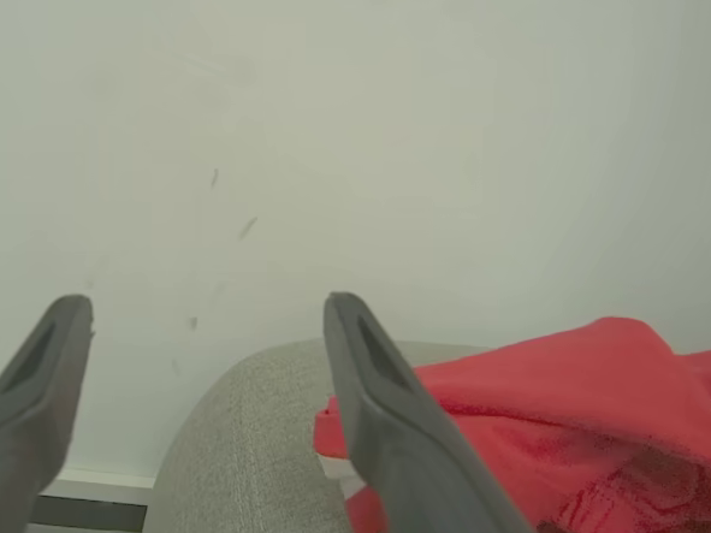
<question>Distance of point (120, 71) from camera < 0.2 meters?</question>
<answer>no</answer>
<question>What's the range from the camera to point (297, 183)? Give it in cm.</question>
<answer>44.2 centimeters</answer>
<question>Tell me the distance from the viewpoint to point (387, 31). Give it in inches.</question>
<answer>16.4 inches</answer>
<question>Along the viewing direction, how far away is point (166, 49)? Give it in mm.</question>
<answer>384 millimeters</answer>
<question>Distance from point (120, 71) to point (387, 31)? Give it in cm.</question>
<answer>18.4 centimeters</answer>
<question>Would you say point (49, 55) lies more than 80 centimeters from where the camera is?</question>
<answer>no</answer>
